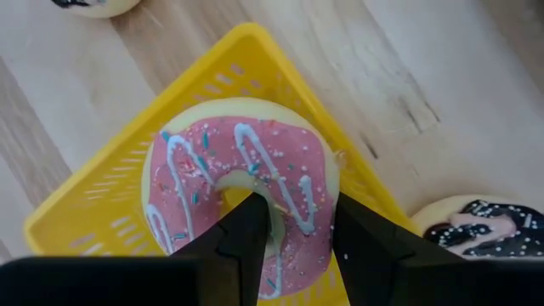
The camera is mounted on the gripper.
Q: How much farther away does the yellow basket at 93,212 sit than pixel 175,184? I need it in millimeters. Roughly is fine.
A: 59 millimeters
Q: what is distance of pixel 346,151 to the camera
I need it in millimeters. Roughly is fine.
A: 104 millimeters
Q: At what distance from the camera does pixel 433,103 appear? I need it in millimeters. Roughly is fine.
A: 145 millimeters
Q: What is the distance between the camera and pixel 286,286? I need it in millimeters. Roughly is fine.
A: 97 millimeters
Q: In terms of distance from the camera, by what margin does pixel 410,198 exceed pixel 145,179? I need it in millimeters. Roughly is fine.
A: 45 millimeters
Q: How much distance lies between pixel 346,151 and the yellow basket at 93,212, point to point? I need it in millimeters. Roughly is fine.
A: 145 millimeters
Q: Would pixel 401,177 be more than 300 millimeters from the camera in this shot?
A: no
